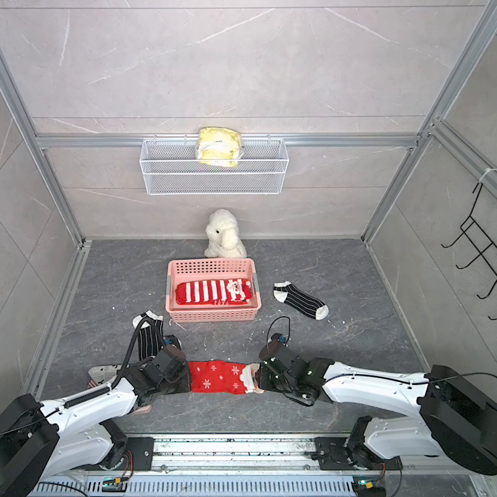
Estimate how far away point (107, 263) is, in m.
1.160
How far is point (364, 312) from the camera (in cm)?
101.6
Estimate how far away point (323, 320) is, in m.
0.997
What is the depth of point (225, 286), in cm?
102.7
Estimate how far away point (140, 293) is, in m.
1.070
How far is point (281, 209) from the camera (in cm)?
117.4
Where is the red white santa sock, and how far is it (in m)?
(213, 292), 1.022 m
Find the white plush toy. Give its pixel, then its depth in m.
(221, 231), 0.995 m
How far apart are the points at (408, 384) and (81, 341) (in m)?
0.865
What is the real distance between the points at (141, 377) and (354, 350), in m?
0.661
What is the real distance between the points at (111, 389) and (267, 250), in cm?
81.9
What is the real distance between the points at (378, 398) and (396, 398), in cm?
3.6
